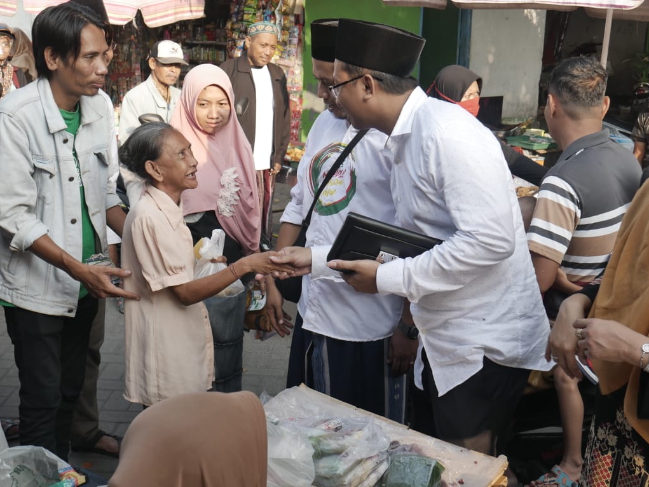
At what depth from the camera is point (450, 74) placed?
4.60 m

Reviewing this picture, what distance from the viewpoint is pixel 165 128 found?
301 cm

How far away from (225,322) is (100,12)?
5.12 ft

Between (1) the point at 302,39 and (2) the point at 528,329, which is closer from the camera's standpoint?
(2) the point at 528,329

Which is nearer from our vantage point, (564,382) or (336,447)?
(336,447)

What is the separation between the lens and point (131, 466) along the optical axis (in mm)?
1442

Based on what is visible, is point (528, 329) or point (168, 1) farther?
point (168, 1)

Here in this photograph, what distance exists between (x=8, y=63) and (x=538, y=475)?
681 cm

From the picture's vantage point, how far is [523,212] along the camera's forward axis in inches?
122

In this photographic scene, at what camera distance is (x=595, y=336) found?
178cm

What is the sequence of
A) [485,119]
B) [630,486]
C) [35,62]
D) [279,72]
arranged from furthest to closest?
[485,119] > [279,72] > [35,62] > [630,486]

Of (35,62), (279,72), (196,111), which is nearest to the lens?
(35,62)

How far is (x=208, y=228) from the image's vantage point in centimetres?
430

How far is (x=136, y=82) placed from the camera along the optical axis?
916cm

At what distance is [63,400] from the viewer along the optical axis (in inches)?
131

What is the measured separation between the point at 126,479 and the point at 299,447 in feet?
2.27

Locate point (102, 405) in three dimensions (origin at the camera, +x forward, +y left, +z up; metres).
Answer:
(4.29, 1.38, -1.00)

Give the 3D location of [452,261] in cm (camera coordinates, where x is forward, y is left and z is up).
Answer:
(220, -41, -6)

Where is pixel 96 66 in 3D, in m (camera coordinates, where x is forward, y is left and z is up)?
(2.86, 0.94, 0.73)

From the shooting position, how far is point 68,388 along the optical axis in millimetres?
3328

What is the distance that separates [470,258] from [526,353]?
1.56ft

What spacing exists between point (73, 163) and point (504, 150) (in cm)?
221

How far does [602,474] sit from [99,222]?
2278 mm
